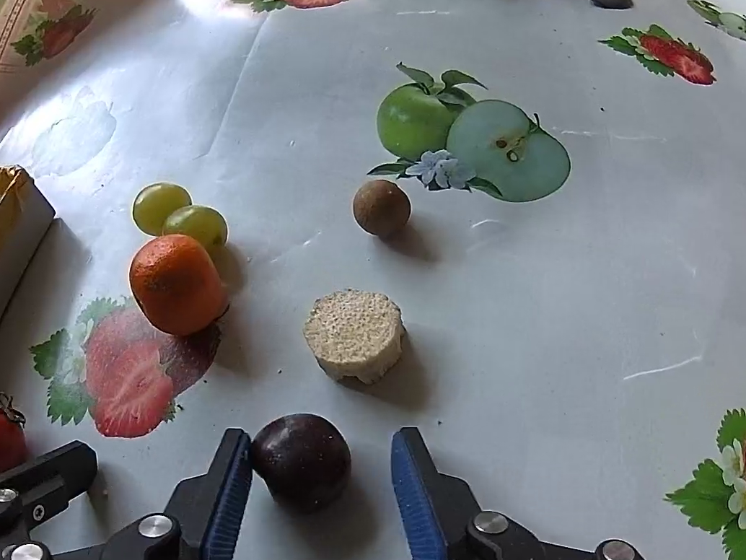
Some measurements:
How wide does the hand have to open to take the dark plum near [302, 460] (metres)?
0.025m
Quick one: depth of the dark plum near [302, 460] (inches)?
4.4in
